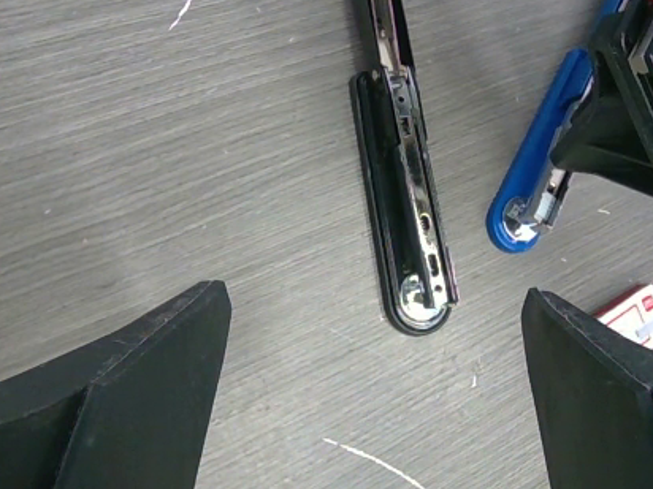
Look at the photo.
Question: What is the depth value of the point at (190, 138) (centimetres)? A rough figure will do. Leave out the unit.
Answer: 34

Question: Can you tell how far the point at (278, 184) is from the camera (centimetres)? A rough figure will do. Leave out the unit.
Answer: 35

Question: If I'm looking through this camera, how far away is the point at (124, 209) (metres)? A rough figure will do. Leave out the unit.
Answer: 0.33

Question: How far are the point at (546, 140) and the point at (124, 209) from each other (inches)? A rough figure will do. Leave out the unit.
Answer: 10

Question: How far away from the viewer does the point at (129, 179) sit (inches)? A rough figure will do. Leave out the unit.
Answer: 13

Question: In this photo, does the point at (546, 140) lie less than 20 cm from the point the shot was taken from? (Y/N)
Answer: N

